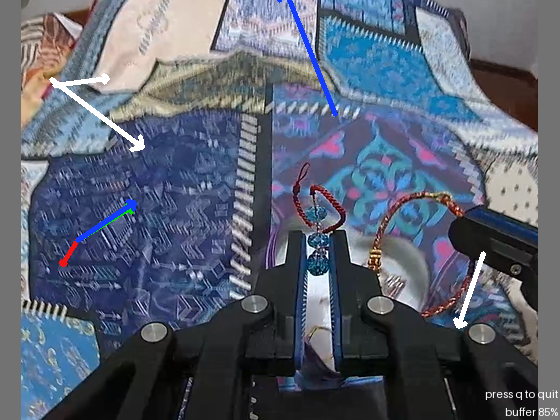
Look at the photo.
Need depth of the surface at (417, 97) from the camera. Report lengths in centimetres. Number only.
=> 44.4
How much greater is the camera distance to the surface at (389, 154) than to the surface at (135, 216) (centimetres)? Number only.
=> 5.1
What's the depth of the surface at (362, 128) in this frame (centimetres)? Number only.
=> 27.7
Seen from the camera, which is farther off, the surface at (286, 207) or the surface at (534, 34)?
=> surface at (534, 34)
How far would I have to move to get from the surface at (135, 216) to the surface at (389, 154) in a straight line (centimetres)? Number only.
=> 20.4
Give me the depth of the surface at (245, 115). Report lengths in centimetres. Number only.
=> 27.3
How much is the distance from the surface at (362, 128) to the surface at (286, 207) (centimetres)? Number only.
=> 11.0
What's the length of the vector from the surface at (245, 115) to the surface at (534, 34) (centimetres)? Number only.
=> 215.0
